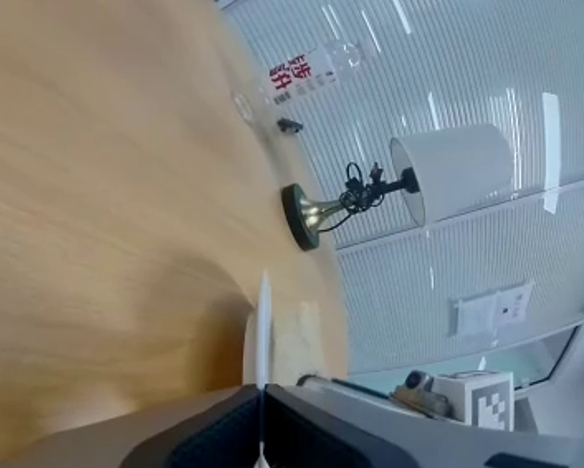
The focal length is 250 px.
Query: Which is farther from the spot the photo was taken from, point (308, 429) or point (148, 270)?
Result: point (148, 270)
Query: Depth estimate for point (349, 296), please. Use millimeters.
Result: 1318mm
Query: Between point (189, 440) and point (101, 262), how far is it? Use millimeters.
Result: 99mm
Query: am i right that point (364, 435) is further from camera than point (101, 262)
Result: no
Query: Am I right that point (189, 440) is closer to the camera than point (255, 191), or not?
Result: yes
